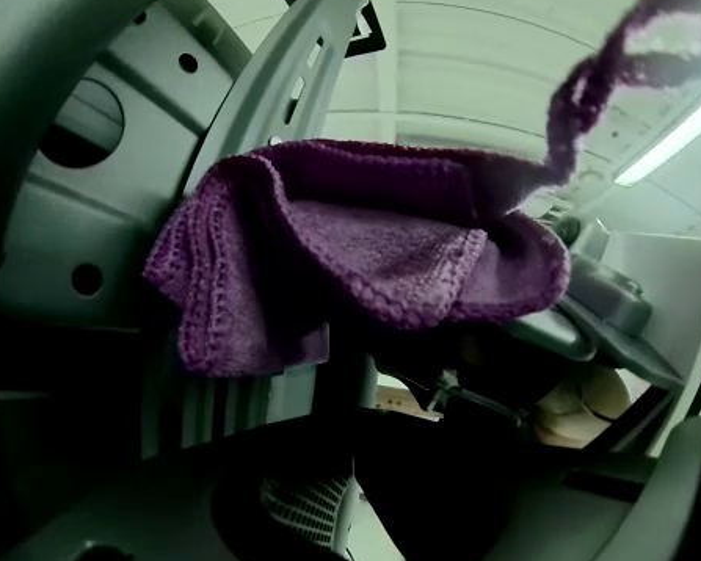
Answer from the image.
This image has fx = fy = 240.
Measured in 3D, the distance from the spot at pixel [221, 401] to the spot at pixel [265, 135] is 5 in.
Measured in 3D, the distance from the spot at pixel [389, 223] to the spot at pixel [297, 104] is 5 in.
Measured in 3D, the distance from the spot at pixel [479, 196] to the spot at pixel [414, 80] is 71 in.
